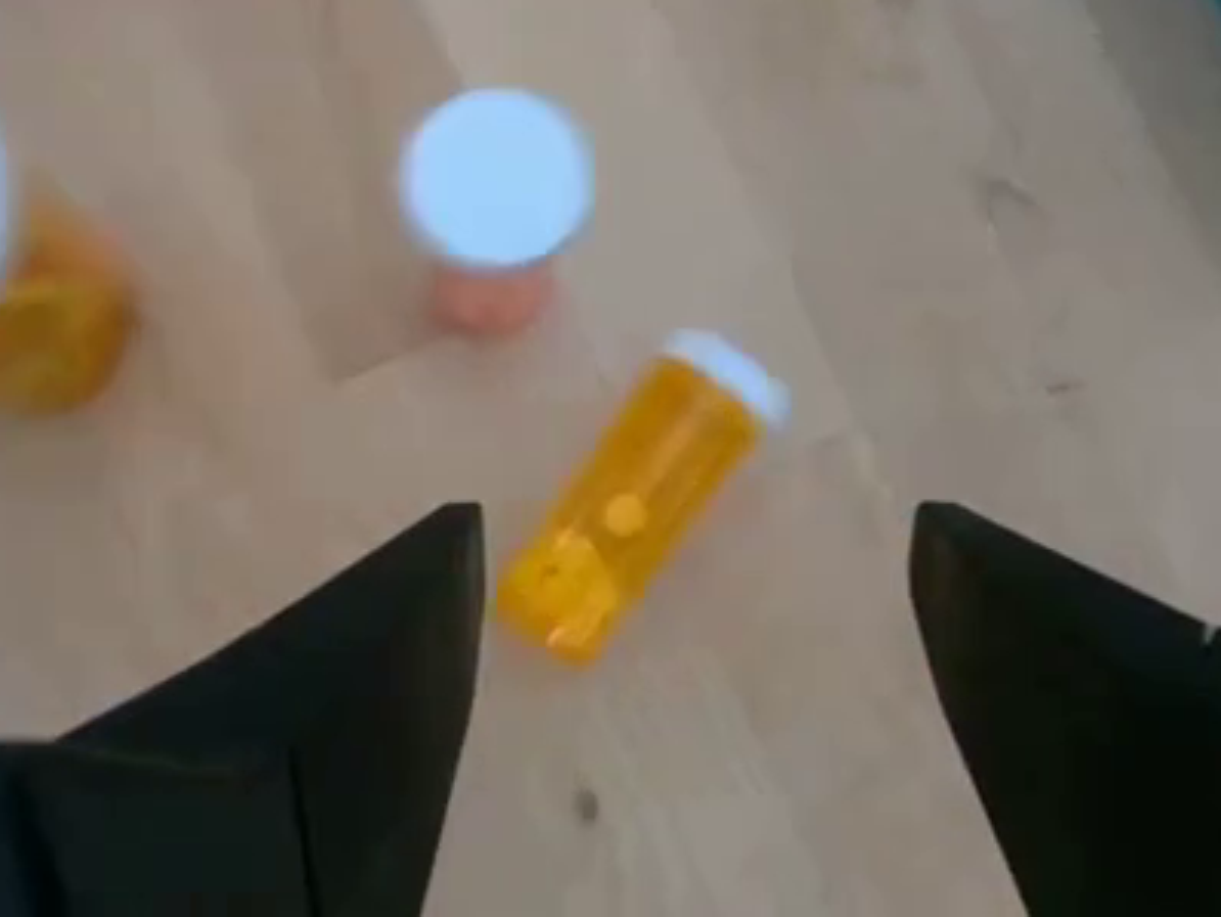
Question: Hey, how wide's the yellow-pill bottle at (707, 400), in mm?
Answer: 22 mm

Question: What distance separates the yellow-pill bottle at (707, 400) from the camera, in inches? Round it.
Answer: 7 in

